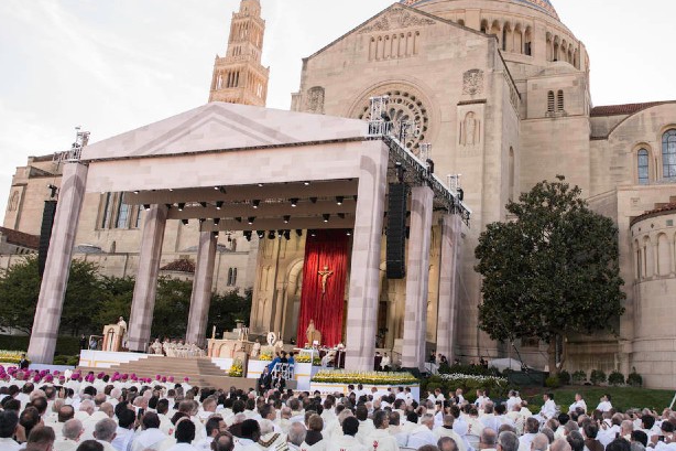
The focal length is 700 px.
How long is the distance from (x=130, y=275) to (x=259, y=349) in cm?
3693

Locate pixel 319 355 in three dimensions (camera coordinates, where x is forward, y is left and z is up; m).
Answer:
(33.62, 0.85, -6.21)

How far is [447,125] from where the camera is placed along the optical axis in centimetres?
4381

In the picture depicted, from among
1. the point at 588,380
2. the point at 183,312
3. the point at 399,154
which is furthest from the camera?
the point at 183,312

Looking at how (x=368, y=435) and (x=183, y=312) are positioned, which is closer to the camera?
(x=368, y=435)

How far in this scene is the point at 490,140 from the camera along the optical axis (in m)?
42.4

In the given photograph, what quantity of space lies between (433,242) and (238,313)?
57.8 feet

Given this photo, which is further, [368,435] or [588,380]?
[588,380]

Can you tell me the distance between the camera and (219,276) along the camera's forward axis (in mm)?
60289

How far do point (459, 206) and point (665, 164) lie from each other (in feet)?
56.2

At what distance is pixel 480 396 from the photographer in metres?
17.8

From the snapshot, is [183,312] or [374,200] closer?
[374,200]

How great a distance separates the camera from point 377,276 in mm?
27826

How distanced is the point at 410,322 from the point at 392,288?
10.2 meters

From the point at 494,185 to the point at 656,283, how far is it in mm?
11649

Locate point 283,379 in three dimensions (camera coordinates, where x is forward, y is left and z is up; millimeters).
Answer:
(25510, 1955, -5565)

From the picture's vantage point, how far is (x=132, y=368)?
103 feet

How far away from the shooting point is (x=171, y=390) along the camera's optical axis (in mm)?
14967

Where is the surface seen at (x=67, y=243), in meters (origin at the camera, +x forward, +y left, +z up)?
(35.68, 13.47, -0.86)

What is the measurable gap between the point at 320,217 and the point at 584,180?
19.0m

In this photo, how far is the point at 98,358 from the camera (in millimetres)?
33028

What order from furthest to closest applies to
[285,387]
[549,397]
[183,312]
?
1. [183,312]
2. [285,387]
3. [549,397]

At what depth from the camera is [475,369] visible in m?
34.3
